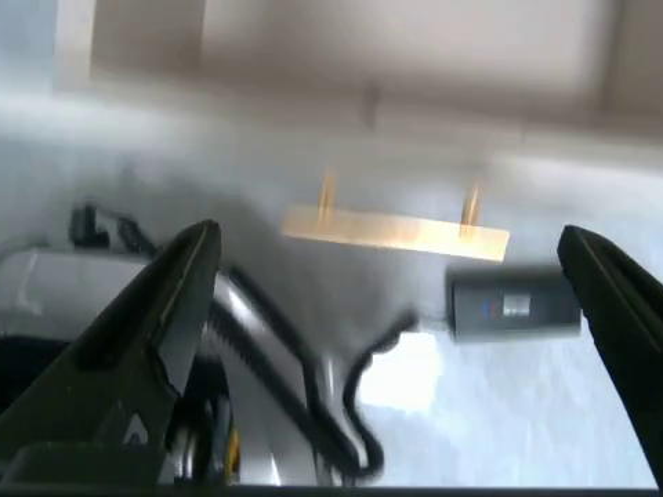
Operator: the camera and pixel [260, 20] more than 80 centimetres apart? True or false?
Robot: False
Operator: What is the distance between the camera and pixel [497, 358]? No need to be exact. Write numbers in words.
Robot: Seventy-three centimetres
Operator: Straight-line distance, pixel [97, 185] to pixel [415, 449]? No need to be exact. Write numbers in words.
Robot: Sixty-nine centimetres
Operator: Does the gap between the lens and pixel [97, 185] exceed 50 centimetres? True or false?
Robot: True
